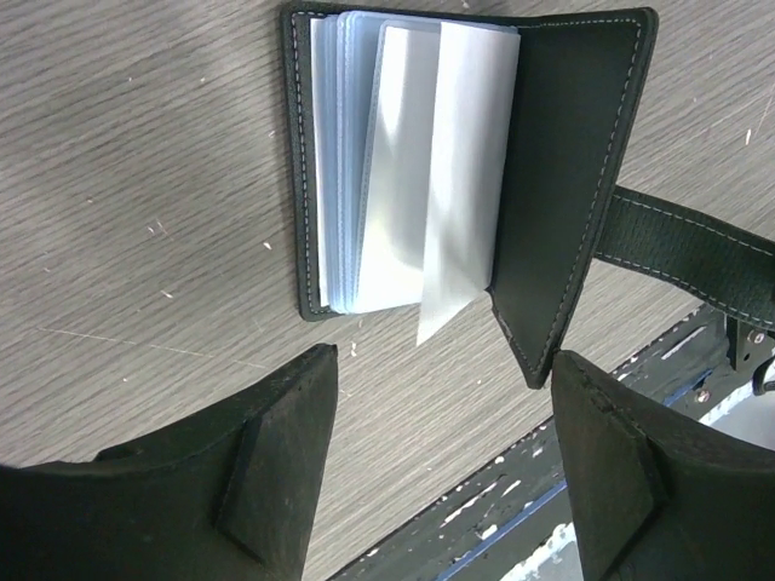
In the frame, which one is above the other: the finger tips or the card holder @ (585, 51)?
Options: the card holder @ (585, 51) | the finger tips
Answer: the card holder @ (585, 51)
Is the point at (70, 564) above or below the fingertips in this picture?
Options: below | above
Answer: below
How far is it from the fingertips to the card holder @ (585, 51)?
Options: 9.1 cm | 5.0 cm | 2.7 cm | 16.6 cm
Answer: 9.1 cm
